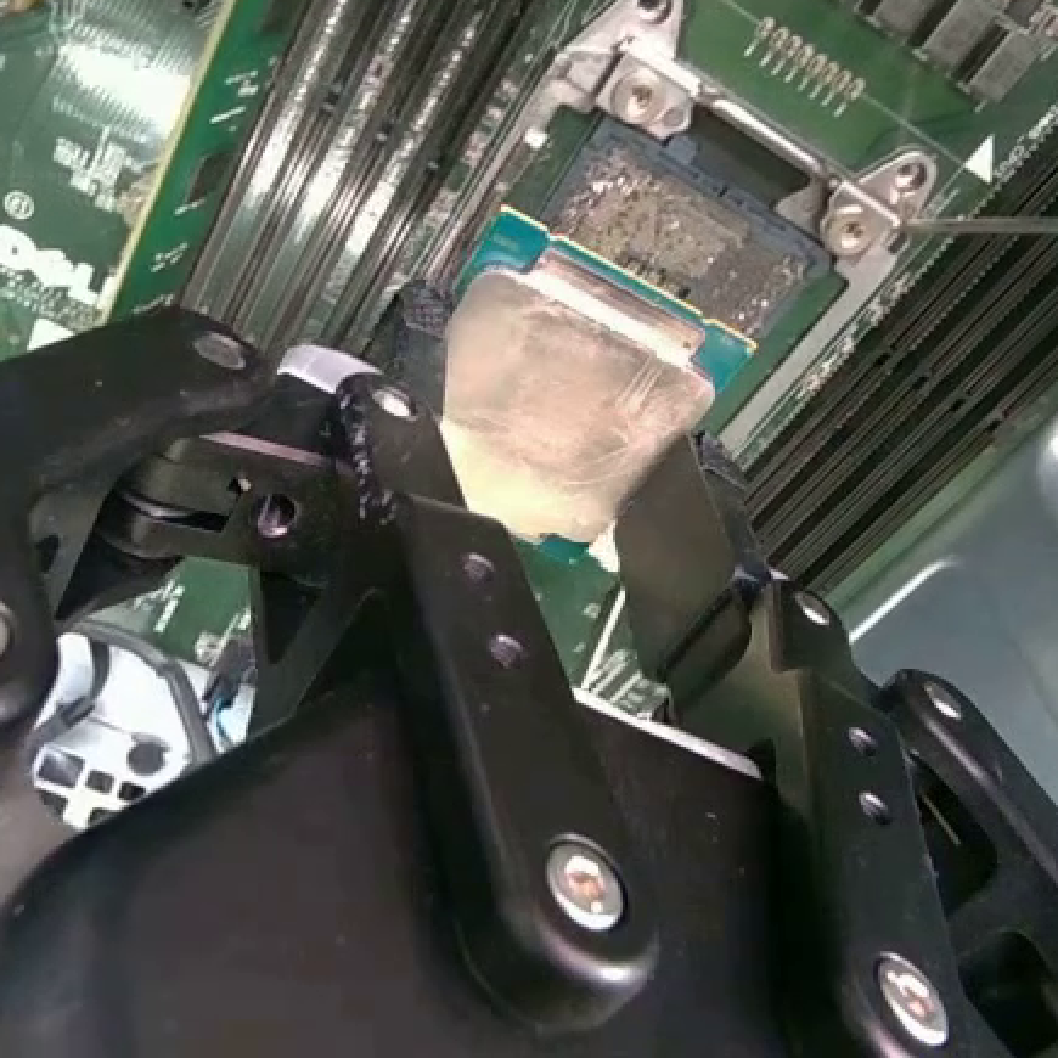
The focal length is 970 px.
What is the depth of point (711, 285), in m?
0.182
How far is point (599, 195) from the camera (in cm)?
17.3
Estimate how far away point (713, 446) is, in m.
0.152
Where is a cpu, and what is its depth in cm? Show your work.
Pixel: (567, 392)
Edge pixels: (447, 329), (659, 453)
Span in the image = √((659 - 447)² + (453 - 329)²) = 246 px
Physical span ≈ 3.8 cm
Distance from the camera = focal length × physical span / span in the image = 970 × 3.8 / 246 = 15.0 cm
